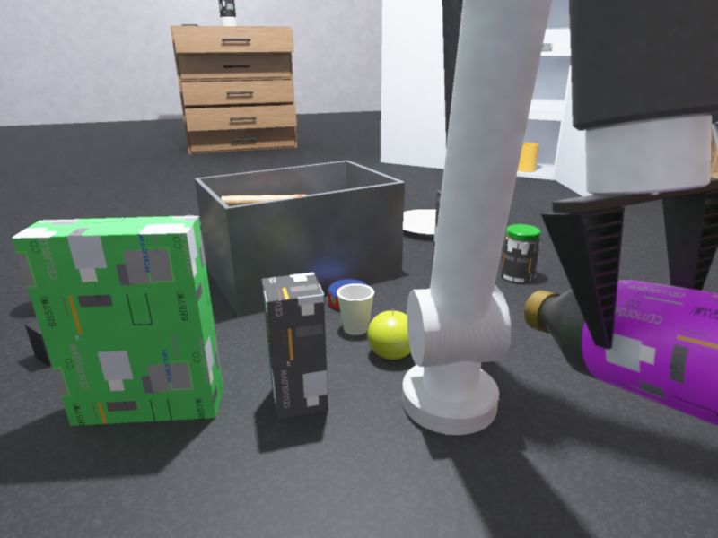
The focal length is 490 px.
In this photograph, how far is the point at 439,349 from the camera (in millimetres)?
617

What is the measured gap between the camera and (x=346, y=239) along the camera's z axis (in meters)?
1.02

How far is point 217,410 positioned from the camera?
2.323ft

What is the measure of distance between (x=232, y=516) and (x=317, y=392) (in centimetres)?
19.5

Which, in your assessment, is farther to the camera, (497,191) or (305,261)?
(305,261)

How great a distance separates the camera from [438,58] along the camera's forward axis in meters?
1.98

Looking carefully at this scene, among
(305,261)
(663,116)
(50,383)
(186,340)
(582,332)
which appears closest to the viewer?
(663,116)

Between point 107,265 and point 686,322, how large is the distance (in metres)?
0.58

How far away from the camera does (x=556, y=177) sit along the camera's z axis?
6.337 ft

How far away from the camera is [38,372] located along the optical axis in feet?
2.62

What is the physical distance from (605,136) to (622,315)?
0.325 feet

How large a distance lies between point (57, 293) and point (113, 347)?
3.72 inches

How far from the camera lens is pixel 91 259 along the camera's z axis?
0.59 m

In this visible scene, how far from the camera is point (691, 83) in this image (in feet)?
0.77

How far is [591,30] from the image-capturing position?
251 millimetres

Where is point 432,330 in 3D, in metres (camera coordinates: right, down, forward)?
(0.091, 0.076, 0.610)

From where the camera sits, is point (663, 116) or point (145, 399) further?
point (145, 399)

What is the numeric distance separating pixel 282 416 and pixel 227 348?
8.59 inches

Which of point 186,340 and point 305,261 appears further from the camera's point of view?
point 305,261

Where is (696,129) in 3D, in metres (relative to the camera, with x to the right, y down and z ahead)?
(0.168, -0.069, 0.245)

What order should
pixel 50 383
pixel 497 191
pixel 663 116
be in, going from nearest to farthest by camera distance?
pixel 663 116 → pixel 497 191 → pixel 50 383

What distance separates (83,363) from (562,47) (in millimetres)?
2019

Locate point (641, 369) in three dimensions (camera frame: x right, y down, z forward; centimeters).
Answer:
(15.1, 5.4, 26.3)
